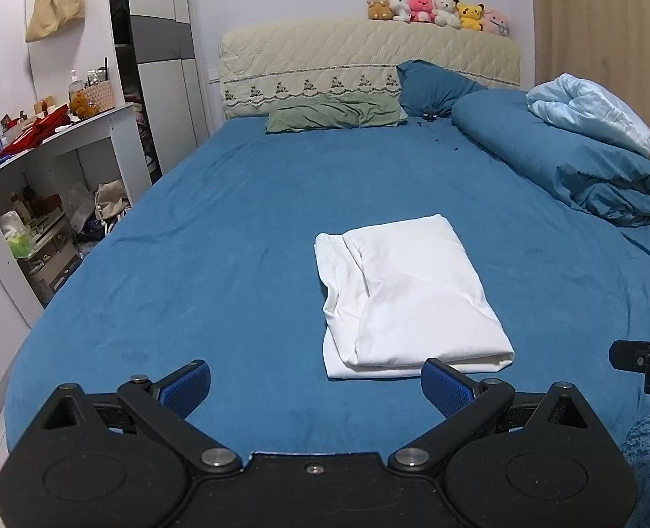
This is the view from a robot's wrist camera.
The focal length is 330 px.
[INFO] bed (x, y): [240, 228]
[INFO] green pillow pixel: [331, 114]
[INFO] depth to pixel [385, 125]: 141.6 centimeters
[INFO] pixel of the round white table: round white table not visible
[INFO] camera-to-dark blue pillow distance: 152.3 centimeters
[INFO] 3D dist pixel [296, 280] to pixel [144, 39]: 159.3 centimeters
